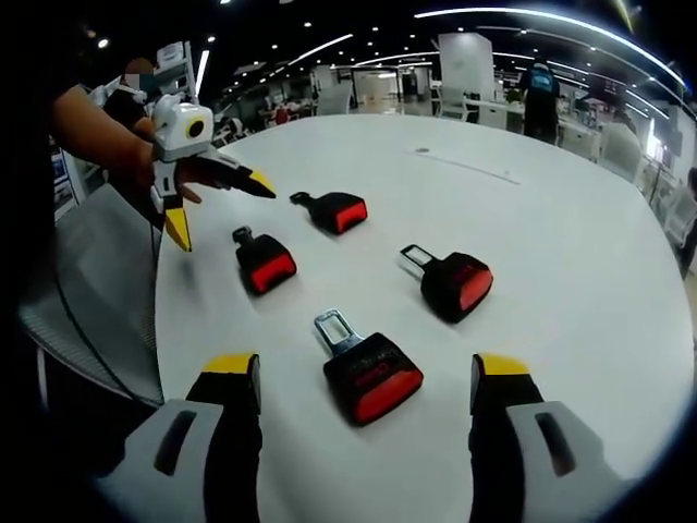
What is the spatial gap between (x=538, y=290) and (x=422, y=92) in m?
6.265

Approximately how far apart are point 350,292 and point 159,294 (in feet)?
0.946

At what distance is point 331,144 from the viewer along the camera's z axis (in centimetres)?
72.0

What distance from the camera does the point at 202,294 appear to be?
0.773ft

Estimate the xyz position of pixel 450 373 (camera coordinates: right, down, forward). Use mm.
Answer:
(67, 83, 140)

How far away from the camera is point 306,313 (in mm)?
201

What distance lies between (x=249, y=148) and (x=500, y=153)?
108.4 cm

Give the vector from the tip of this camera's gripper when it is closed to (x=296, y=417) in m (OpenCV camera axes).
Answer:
(-0.045, 0.050, 0.003)

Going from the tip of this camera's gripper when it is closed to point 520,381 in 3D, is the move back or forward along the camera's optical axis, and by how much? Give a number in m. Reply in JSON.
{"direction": "back", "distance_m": 0.066}

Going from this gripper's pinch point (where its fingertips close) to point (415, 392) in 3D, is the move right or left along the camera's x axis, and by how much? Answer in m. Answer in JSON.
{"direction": "right", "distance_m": 0.036}

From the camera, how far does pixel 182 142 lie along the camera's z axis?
187 millimetres

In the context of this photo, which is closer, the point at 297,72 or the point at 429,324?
the point at 429,324

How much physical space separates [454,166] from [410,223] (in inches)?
10.52

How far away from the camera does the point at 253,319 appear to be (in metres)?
0.201

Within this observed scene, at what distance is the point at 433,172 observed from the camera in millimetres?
419

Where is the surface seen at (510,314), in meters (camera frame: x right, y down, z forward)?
(0.135, 0.050, 0.165)

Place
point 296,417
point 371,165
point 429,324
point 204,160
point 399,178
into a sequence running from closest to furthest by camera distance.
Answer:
1. point 296,417
2. point 429,324
3. point 204,160
4. point 399,178
5. point 371,165

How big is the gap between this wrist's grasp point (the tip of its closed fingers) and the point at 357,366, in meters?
0.006

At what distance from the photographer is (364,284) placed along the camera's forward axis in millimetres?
219

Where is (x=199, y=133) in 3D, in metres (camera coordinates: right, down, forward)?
(-0.189, -0.150, 0.202)

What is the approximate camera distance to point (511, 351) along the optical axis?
140 mm

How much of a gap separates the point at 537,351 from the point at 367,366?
141mm

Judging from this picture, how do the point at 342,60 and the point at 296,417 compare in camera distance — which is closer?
the point at 296,417

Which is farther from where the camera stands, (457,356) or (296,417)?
(457,356)

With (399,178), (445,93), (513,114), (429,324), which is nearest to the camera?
(429,324)

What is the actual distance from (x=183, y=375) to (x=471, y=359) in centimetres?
25.4

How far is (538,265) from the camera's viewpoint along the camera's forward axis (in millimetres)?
200
